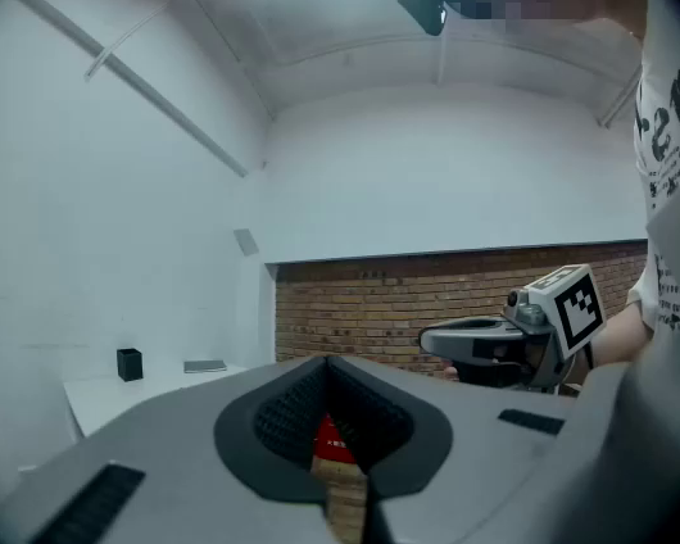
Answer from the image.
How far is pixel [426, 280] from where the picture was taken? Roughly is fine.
1.4 m
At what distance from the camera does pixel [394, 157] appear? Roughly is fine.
1.4 m
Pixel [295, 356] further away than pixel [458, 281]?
Yes
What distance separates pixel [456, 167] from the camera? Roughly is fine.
1.3 m
